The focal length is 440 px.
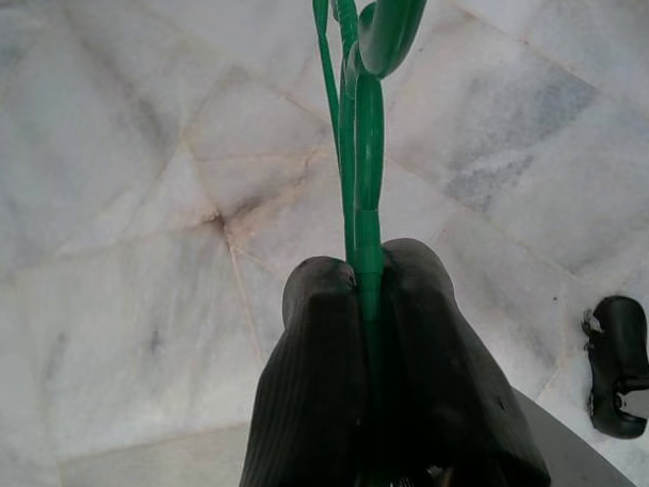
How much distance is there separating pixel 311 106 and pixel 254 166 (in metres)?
0.126

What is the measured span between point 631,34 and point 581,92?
10.6 centimetres

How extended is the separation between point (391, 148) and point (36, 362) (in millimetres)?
646

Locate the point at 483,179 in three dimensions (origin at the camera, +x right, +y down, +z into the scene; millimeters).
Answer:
(231, -93, 625)

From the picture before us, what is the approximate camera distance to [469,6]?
25.01 inches

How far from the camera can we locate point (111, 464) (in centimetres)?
67.3

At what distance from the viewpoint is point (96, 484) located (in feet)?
2.218

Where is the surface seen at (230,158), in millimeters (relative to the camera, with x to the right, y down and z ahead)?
(-142, -129, 662)

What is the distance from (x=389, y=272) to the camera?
0.079 m

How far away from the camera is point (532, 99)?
2.040ft

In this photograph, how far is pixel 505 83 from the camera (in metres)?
0.626

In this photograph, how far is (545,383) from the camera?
0.608 m

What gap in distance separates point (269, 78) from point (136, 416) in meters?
0.555

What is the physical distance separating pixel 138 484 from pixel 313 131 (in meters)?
0.603

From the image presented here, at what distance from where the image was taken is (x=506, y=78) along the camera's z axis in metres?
0.627

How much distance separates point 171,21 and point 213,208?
30.0 centimetres

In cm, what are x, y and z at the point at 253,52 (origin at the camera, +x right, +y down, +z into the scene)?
(-10.8, -29.1, 66.3)

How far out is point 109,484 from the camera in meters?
0.674
